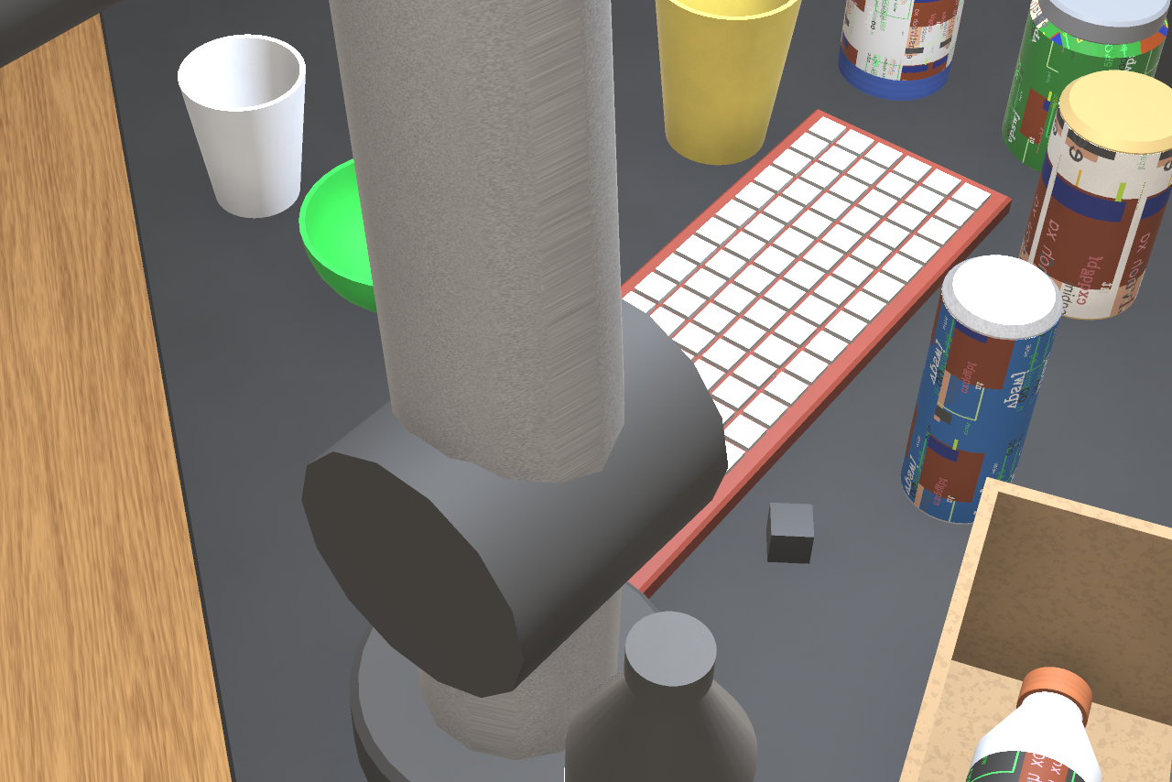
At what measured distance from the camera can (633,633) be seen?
61.4 centimetres

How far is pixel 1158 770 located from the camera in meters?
0.804

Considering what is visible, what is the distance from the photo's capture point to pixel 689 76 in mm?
1036

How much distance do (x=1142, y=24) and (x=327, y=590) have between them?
528 mm

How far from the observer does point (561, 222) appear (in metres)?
0.574

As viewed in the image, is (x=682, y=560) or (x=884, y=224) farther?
(x=884, y=224)

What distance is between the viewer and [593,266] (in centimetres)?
59.6

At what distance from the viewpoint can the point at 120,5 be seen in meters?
1.178

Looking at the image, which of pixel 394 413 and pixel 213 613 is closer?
pixel 394 413

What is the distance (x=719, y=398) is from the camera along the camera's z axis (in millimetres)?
932

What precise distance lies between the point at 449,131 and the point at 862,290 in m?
0.489

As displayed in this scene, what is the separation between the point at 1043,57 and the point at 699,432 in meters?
0.450

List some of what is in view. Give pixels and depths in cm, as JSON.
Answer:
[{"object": "cube", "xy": [789, 533], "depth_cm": 86.8}, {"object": "cup", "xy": [252, 136], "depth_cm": 99.1}]

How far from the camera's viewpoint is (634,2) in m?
1.194

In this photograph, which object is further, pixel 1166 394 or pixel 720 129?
pixel 720 129

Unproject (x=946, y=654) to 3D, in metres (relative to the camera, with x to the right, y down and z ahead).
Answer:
(0.135, 0.099, 0.701)

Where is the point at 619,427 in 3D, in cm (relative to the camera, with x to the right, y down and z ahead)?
(1.2, 1.3, 66.2)

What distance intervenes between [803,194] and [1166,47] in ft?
2.262
